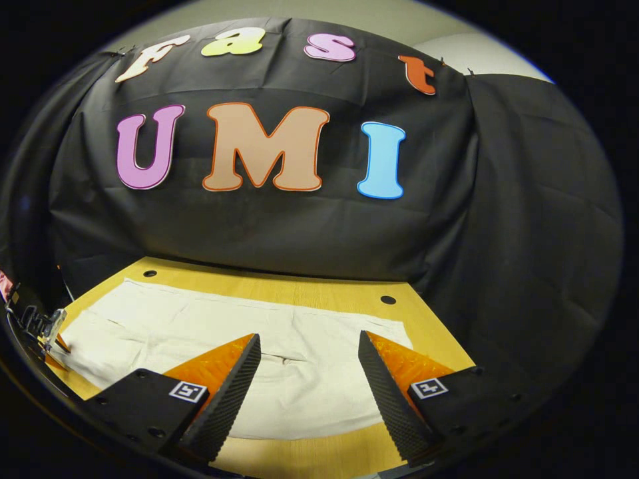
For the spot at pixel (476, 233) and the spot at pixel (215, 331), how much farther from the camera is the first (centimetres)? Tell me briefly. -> Looks like 33.9 cm.
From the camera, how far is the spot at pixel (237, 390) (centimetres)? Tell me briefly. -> About 8.3 cm from the camera.
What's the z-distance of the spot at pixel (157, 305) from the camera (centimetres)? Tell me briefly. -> The depth is 40.2 cm.
